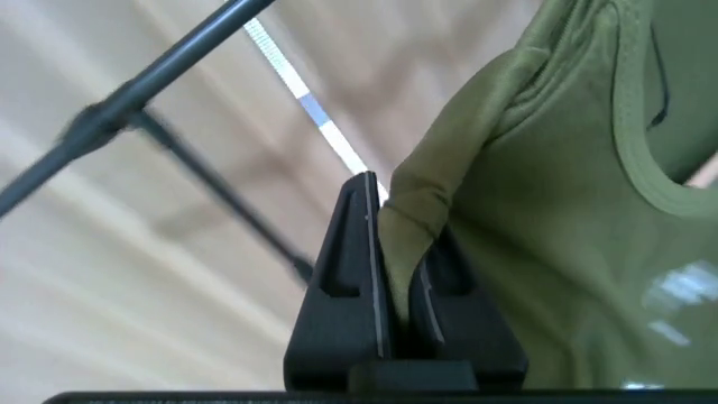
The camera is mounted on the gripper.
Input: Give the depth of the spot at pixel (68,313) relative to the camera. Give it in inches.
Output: Close to 27.9 inches.
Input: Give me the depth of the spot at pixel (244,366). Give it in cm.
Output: 92.5 centimeters, roughly.
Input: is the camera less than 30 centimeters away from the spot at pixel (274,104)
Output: Nope.
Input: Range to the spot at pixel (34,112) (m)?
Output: 0.501 meters, roughly.
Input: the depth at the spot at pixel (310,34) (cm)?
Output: It's about 53.6 centimeters away.
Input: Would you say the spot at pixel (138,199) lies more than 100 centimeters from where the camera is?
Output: Nope.
